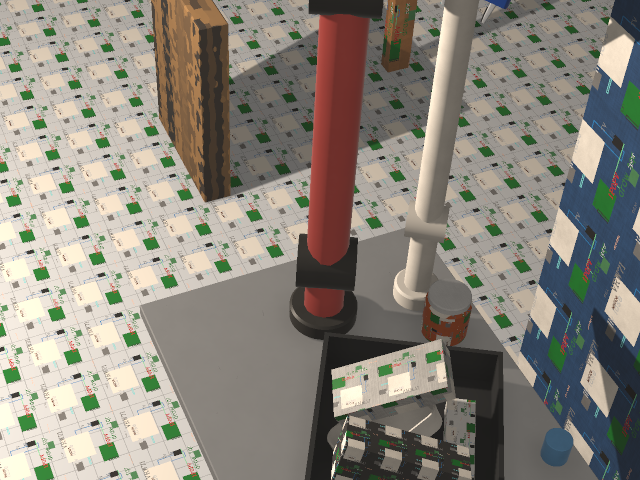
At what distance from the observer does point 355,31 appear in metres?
1.568

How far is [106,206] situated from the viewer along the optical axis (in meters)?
3.243

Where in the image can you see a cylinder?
(556,447)

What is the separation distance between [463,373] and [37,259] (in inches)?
60.69

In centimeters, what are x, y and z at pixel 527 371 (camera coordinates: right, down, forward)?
(49.8, 31.6, 272.7)

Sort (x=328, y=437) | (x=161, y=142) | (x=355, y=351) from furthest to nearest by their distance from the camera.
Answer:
(x=161, y=142)
(x=355, y=351)
(x=328, y=437)

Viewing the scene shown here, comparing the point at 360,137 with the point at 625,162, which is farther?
the point at 360,137

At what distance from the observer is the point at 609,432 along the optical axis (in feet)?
8.038

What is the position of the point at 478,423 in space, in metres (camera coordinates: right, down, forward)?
(0.262, 0.304, 1.880)

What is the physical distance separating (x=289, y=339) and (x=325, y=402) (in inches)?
5.91

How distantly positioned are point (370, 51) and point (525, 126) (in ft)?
1.984

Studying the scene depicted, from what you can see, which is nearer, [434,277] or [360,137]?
[434,277]

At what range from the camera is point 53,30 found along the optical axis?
12.571 ft

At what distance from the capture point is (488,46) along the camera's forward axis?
388.4cm

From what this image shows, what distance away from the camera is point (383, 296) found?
6.806ft

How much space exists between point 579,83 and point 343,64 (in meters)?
2.325

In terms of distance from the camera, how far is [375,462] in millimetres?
1643

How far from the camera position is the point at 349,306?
200.7 centimetres
